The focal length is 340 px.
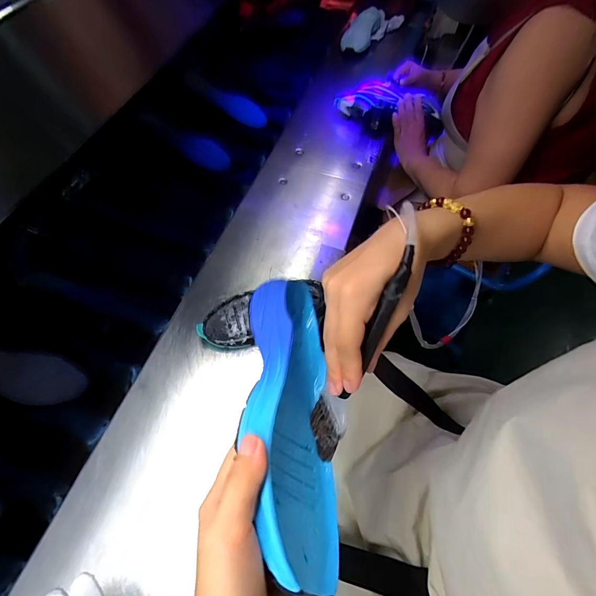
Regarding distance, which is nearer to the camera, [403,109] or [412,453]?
[412,453]

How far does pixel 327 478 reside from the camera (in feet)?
0.86

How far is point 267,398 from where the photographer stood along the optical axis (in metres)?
0.24

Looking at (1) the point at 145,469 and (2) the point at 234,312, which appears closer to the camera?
(1) the point at 145,469

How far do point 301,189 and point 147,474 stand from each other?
1.949ft

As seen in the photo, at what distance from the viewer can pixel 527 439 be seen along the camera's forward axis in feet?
0.71

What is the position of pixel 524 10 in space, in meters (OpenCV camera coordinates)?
(0.426, -0.541, 0.639)

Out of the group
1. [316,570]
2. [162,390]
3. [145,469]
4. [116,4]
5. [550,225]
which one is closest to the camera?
[316,570]

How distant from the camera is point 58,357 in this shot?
56.0cm

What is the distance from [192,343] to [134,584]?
0.31 meters

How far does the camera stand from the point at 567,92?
527 mm

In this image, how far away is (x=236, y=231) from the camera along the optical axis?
0.67m

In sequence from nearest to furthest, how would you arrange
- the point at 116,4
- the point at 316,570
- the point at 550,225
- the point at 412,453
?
1. the point at 316,570
2. the point at 550,225
3. the point at 412,453
4. the point at 116,4

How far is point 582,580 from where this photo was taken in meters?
0.16

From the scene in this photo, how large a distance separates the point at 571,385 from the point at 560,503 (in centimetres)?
7.4

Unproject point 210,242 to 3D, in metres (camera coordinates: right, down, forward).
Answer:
(-0.186, -0.117, 0.718)

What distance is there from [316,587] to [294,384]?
13.6 cm

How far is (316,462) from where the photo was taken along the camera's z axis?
267 mm

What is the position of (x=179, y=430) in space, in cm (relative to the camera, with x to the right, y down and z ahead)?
(-17.3, 19.4, 49.6)

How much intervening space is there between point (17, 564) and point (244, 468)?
0.51 m

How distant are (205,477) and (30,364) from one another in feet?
1.11

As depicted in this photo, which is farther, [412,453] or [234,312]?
[234,312]

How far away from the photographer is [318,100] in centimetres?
96.5
